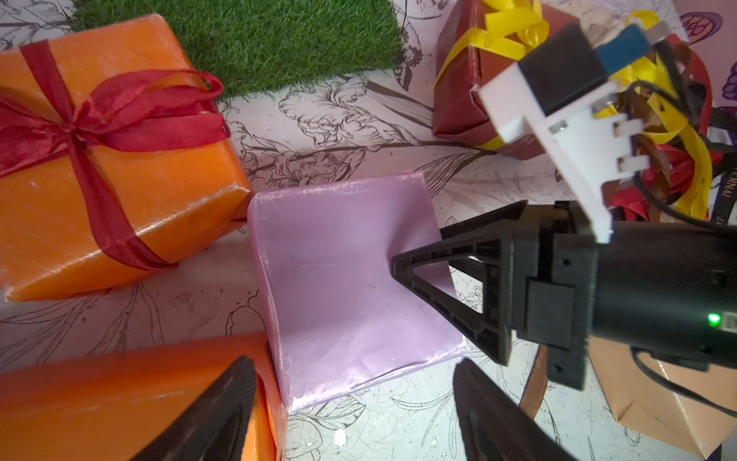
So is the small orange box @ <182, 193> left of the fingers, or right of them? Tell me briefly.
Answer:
Left, I think.
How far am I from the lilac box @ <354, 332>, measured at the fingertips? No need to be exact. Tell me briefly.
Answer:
Distance is 0.07 metres.
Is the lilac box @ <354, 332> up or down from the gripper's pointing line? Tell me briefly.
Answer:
The gripper should go down.
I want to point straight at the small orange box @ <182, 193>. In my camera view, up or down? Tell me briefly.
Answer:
Up, in the image.
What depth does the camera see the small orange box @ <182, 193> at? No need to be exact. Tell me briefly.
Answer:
The depth is 0.16 metres.
